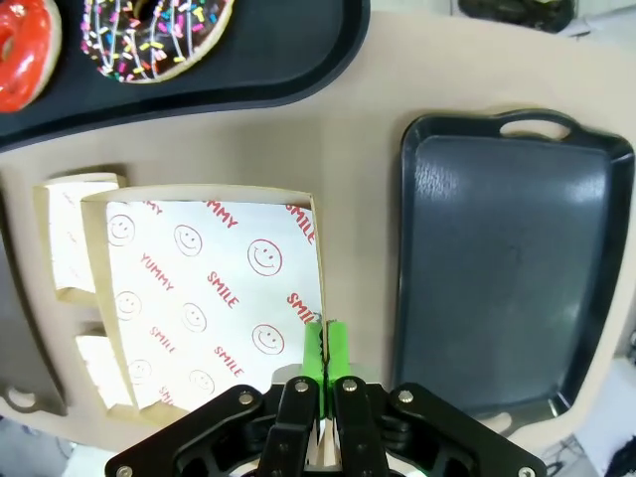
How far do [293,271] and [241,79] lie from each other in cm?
22.6

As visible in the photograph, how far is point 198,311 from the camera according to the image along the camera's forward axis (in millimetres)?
165

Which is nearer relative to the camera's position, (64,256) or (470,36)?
(470,36)

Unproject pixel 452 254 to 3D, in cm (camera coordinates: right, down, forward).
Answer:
(13.5, 0.8, 34.7)

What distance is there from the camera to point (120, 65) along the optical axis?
26.8 centimetres

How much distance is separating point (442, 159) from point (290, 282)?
229mm

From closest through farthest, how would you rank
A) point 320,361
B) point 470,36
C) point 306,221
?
point 320,361 → point 306,221 → point 470,36

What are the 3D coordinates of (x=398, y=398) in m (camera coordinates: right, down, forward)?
(0.023, 0.044, 0.097)

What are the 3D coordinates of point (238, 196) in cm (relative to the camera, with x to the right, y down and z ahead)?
(-3.3, -2.1, 14.7)

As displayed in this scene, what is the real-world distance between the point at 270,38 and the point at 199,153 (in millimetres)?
128

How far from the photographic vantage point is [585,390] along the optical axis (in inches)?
16.60

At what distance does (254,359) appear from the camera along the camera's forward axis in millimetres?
169

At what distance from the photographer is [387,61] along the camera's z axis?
0.293 meters

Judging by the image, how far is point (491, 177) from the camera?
0.322 m

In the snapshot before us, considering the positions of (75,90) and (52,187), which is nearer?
(75,90)

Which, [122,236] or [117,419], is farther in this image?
[117,419]

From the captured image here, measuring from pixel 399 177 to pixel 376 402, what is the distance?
24.4 centimetres

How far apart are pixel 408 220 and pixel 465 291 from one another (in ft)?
0.346

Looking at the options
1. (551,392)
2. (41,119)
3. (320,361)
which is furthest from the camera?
(551,392)

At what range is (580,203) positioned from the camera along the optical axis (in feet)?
1.067

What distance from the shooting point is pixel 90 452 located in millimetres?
612

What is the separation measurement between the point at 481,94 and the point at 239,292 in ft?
0.946

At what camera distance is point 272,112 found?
0.311m
